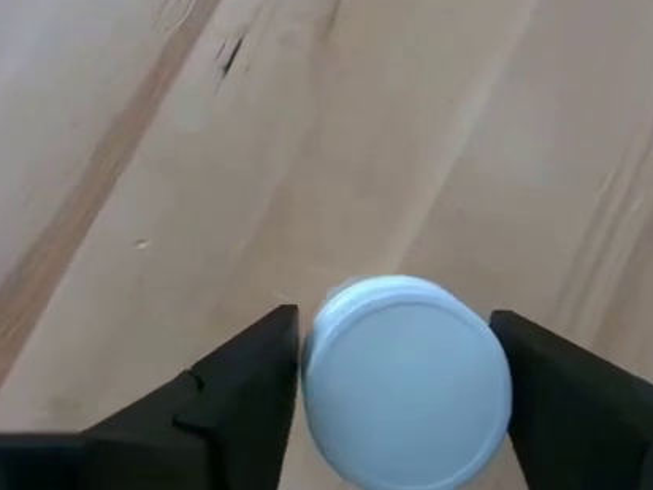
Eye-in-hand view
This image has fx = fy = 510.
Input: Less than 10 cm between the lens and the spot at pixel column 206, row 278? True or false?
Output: false
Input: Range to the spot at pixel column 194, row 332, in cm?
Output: ~17.1 cm
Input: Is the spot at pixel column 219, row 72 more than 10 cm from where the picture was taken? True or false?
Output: true
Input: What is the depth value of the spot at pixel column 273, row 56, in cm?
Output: ~17.3 cm
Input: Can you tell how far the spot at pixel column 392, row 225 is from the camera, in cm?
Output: ~17.0 cm
